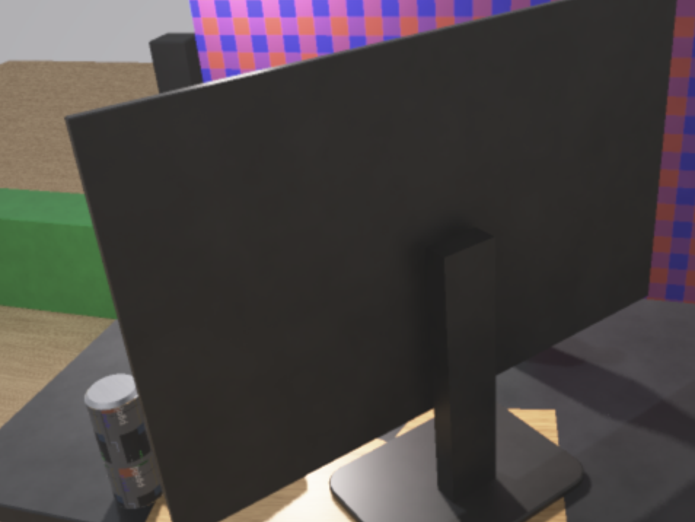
Between point 171,158 and the can seen at 124,441, the one that comes first in depth is point 171,158.
Between the can seen at 124,441 and the monitor seen at 376,260, the distance is 323 millimetres.
distance from point 190,417 to point 207,486 is roughly 68 millimetres
The distance between the lens and the monitor seen at 376,260 is 650 millimetres.
From where the picture was taken, point 200,194 is about 544 millimetres away.
Point 494,5 appears at a camera distance of 1134 millimetres.
